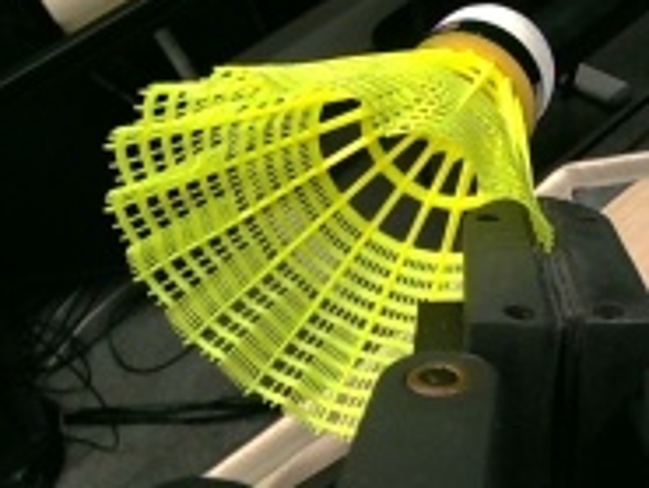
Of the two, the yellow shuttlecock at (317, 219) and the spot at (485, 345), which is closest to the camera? The spot at (485, 345)
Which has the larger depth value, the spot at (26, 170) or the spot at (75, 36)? The spot at (26, 170)
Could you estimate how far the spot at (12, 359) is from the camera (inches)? 71.4 inches
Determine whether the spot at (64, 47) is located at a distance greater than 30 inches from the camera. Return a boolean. True
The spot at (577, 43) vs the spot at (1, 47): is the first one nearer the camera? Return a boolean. True
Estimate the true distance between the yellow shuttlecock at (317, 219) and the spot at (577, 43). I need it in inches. 43.9 inches
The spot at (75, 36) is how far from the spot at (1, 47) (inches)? 22.0 inches
